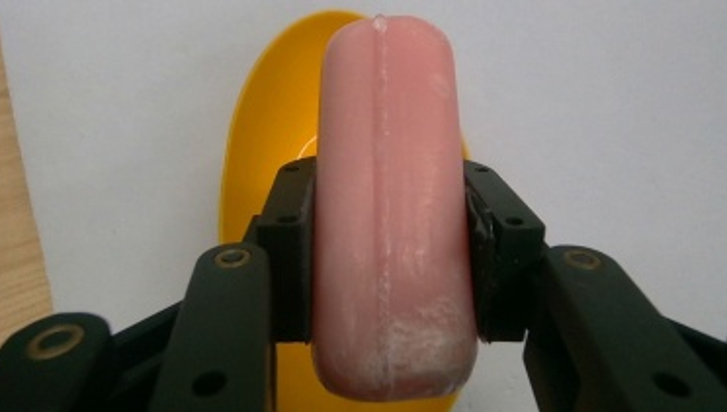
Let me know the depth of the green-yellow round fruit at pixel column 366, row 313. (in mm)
I don't see any green-yellow round fruit in this image.
How far away from the viewer does the yellow dish at pixel column 264, row 153 sit? (in mm)
About 135 millimetres
How far do you reckon the surface at column 559, row 82 is from the surface at column 237, row 79? (in mm)
About 147 millimetres
